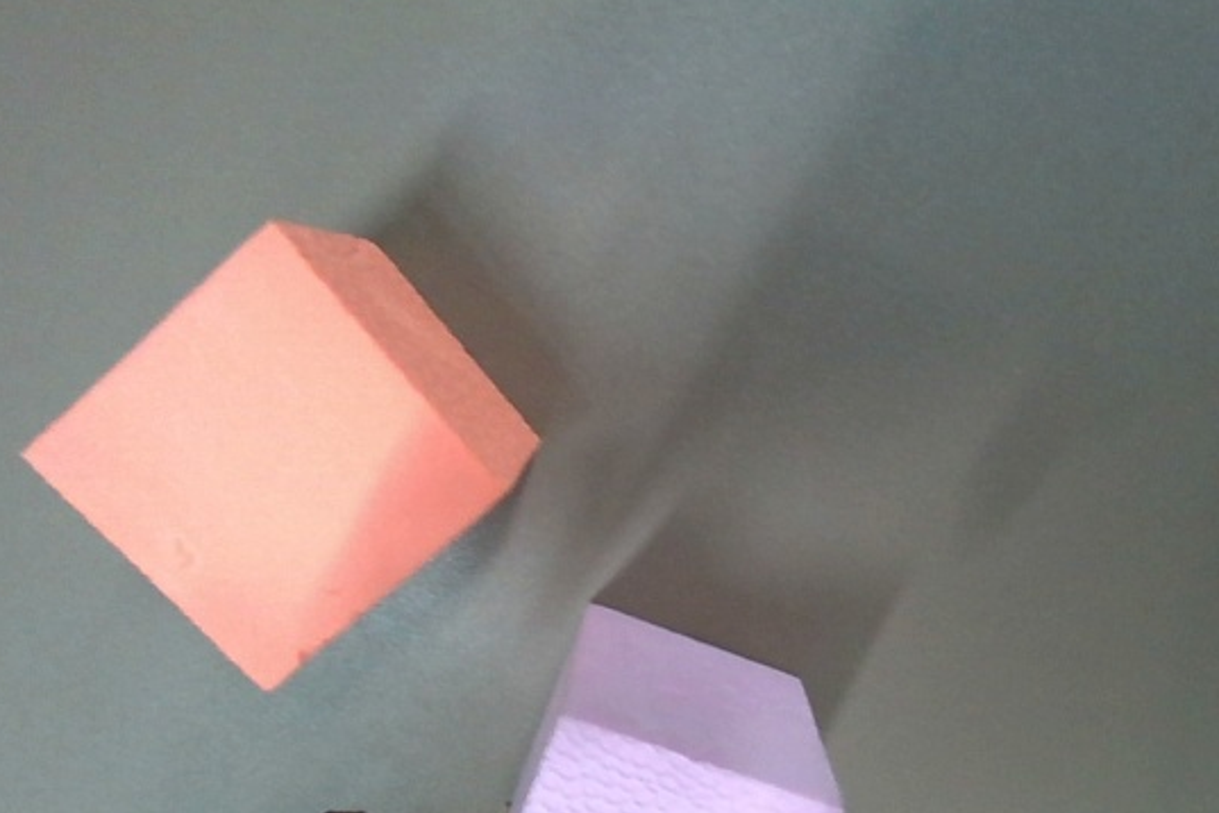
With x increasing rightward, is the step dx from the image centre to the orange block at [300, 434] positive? No.
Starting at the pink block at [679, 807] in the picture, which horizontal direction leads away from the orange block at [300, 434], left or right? Right.
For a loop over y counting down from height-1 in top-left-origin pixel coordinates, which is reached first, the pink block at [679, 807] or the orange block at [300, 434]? The pink block.
